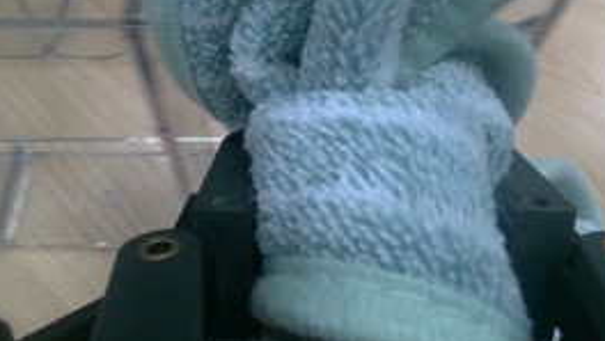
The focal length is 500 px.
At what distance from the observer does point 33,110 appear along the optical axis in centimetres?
22.7

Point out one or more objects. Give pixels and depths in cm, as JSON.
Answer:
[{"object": "towel", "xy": [370, 170], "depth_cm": 7.1}]

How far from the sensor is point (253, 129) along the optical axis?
8.2 cm

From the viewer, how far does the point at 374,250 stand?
0.221ft

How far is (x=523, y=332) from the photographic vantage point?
0.070 metres

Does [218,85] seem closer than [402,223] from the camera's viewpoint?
No

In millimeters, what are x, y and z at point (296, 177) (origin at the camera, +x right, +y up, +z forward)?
(-1, -1, 74)

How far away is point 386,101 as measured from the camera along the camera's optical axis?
0.075 meters

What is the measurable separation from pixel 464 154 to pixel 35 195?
189mm

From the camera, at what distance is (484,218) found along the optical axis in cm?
7.3

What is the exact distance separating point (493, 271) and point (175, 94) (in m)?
0.194

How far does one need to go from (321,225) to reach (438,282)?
0.017 m

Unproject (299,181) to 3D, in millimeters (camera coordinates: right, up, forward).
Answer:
(0, -2, 74)

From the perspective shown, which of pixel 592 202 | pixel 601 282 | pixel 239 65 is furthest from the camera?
pixel 592 202

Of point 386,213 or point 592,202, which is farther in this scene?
point 592,202

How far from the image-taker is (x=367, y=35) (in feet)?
0.240

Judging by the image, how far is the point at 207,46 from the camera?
0.085 meters

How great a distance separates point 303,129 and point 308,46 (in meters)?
0.014
